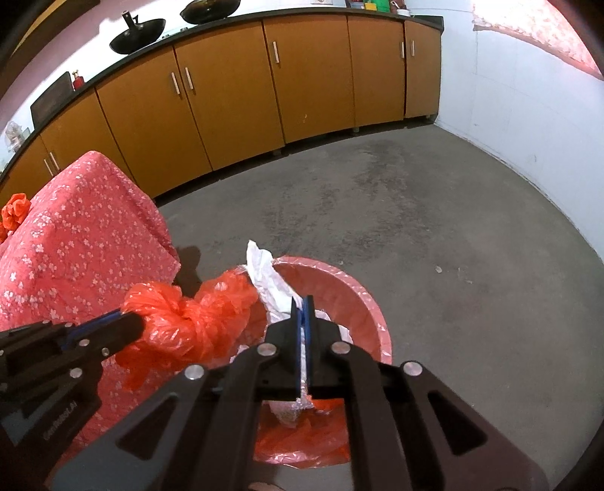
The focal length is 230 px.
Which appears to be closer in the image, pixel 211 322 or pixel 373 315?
pixel 211 322

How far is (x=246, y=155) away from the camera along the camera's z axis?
104.0 cm

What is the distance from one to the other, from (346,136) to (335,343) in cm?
133.4

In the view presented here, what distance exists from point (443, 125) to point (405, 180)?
0.90 meters

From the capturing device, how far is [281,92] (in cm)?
87.5

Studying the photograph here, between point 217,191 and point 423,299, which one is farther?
point 217,191

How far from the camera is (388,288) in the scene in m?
0.57

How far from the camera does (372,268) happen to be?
626 mm

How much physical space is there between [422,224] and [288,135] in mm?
749

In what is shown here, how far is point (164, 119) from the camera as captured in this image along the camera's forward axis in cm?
74.8

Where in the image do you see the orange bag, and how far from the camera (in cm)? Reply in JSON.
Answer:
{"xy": [189, 321], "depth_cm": 13.2}

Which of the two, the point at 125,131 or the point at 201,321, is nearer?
the point at 201,321

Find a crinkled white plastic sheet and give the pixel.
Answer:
[266,274]

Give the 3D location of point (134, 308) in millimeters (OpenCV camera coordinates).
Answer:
(-106, 39, 116)

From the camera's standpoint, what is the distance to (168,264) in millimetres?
519

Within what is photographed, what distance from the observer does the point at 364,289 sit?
0.29 metres

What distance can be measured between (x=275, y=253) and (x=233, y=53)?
833 mm

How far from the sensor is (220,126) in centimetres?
88.5

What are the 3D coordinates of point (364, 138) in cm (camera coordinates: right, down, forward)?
(36.3, -61.2, 117.6)
